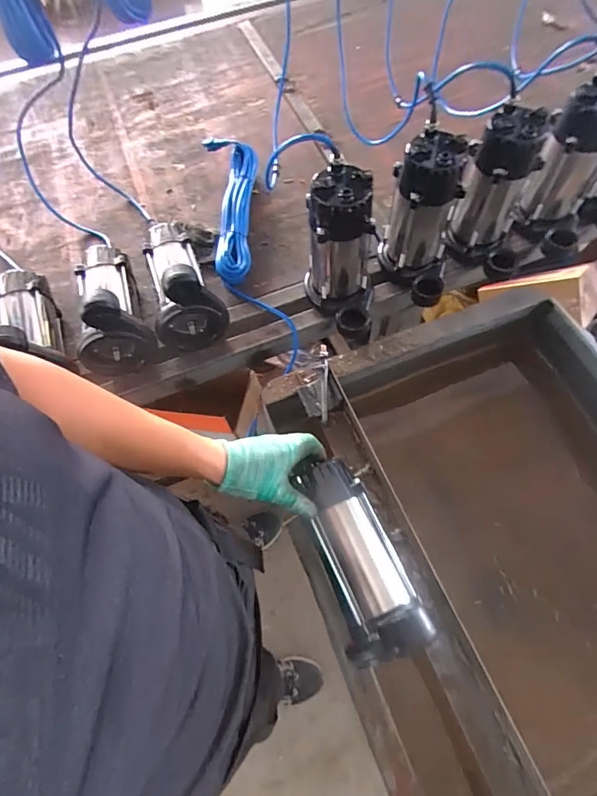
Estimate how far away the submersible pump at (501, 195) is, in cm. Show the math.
Edges: (524, 106), (469, 266)
Actual span ≈ 28.2 cm
Span in pixels = √((524 − 469)² + (266 − 106)²) = 169 px
Focal length ≈ 420 px
Distance = focal length × actual span / span in pixels = 420 × 28.2 / 169 = 70.1 cm
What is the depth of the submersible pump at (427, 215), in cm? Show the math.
Edges: (451, 133), (415, 304)
Actual span ≈ 28.4 cm
Span in pixels = √((451 − 415)² + (304 − 133)²) = 175 px
Distance = focal length × actual span / span in pixels = 420 × 28.4 / 175 = 68.2 cm
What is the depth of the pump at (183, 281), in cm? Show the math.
Edges: (170, 223), (191, 351)
Actual span ≈ 22.7 cm
Span in pixels = √((191 − 170)² + (351 − 223)²) = 130 px
Distance = focal length × actual span / span in pixels = 420 × 22.7 / 130 = 73.3 cm
